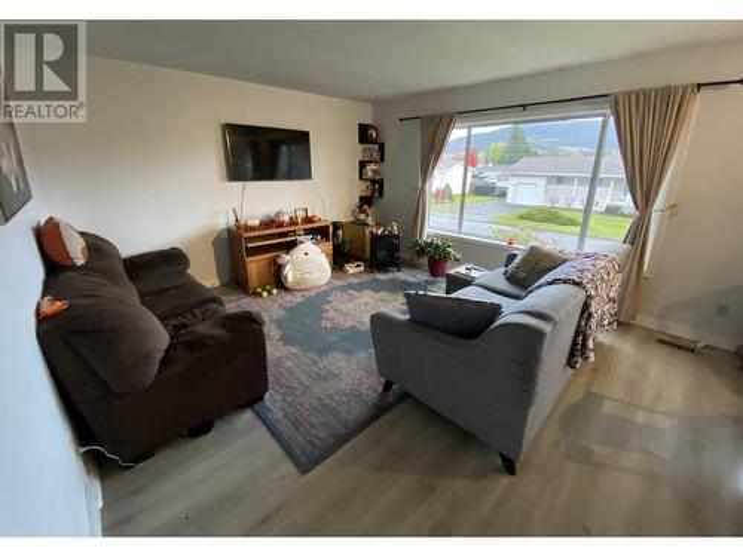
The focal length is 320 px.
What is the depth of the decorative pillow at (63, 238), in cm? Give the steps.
Endpoints: (39, 241), (85, 241)
Actual size ≈ 26.2 cm
Size in the image = 85 - 39 = 46 px
Depth = focal length * actual size / size in the image = 320 * 26.2 / 46 = 182.3 cm
